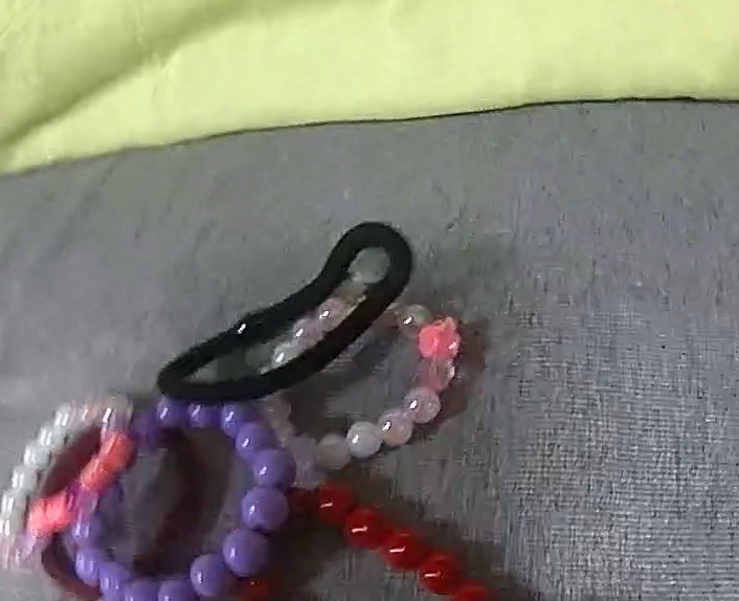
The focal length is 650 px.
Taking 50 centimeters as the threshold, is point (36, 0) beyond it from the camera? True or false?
false
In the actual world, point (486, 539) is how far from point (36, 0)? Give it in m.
approximately 0.250 meters
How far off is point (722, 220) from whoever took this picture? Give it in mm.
approximately 163 millimeters
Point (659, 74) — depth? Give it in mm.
approximately 191 millimeters
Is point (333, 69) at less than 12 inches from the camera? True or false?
true
